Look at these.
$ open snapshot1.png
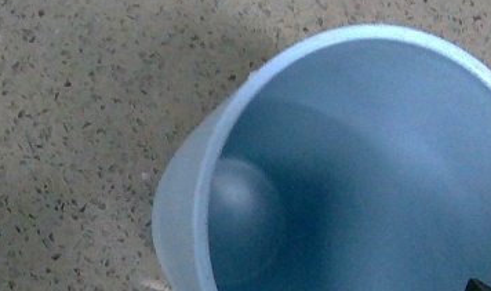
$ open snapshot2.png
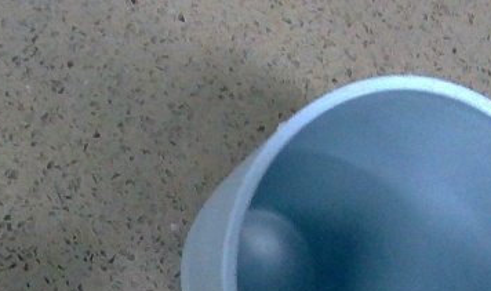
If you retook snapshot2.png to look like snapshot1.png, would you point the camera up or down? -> down
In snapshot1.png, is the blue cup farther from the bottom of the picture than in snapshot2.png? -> yes
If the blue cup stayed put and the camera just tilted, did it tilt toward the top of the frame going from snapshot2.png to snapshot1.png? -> no
